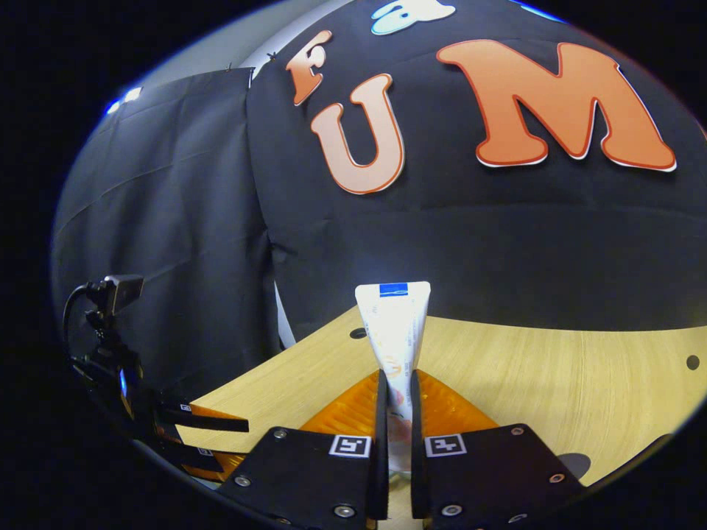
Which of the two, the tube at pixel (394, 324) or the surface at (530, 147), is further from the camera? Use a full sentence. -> Of the tube at pixel (394, 324) and the surface at (530, 147), the one with the larger depth is the surface at (530, 147).
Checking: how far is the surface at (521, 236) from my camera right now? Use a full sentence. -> The distance between the camera and the surface at (521, 236) comes out to 14.1 in.
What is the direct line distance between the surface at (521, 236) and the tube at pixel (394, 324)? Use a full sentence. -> The surface at (521, 236) and the tube at pixel (394, 324) sit about 15.0 in from each other.
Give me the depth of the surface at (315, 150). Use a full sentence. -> The range from the camera to the surface at (315, 150) is 24.0 in.
